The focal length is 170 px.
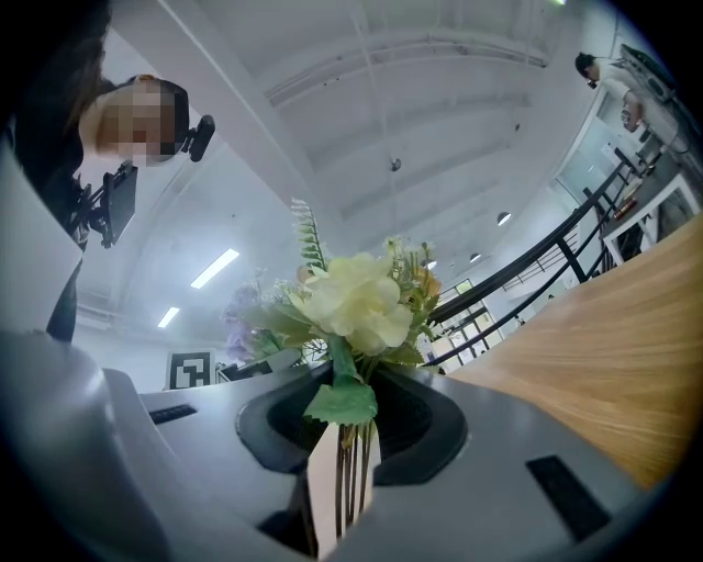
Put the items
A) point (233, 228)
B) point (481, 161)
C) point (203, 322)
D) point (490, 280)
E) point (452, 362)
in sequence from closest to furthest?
1. point (490, 280)
2. point (233, 228)
3. point (481, 161)
4. point (203, 322)
5. point (452, 362)

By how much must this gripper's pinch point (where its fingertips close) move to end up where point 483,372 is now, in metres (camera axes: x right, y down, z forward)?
(0.428, 0.243, 0.300)

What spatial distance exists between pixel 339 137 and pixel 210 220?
7.958 feet

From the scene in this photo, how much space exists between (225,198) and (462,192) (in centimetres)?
557.6

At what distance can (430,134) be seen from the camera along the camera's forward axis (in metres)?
2.298

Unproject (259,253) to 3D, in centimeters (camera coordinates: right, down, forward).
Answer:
(-202.8, -59.9, 335.7)

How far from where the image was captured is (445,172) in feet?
10.635

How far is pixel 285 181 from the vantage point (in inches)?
40.74

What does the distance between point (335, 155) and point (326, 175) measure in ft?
1.177

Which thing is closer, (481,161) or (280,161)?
(280,161)

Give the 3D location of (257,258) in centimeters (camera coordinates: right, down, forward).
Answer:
(-213.4, -49.1, 344.6)

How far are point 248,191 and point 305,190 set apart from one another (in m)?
1.692

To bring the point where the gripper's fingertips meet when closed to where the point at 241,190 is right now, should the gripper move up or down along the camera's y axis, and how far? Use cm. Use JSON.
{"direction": "up", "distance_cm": 141.0}

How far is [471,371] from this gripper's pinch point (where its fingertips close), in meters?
0.620

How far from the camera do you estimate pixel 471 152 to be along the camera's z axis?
283.7 cm

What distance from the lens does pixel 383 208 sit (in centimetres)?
364.3

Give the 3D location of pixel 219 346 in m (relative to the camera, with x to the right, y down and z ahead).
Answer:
(-4.635, 2.312, 4.660)

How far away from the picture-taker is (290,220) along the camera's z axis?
117.49 inches

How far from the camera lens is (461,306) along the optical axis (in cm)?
80.6

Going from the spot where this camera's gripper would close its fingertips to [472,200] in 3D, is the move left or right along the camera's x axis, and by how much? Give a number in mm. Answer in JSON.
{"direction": "right", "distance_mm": 3786}

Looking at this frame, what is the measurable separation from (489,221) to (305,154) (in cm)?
650.2

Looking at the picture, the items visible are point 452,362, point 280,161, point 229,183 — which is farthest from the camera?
point 452,362

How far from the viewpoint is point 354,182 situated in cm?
280.3

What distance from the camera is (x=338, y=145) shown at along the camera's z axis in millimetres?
2084

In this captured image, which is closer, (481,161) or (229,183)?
(229,183)

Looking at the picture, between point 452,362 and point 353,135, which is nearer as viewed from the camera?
point 353,135

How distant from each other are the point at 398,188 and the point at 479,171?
265.4 cm
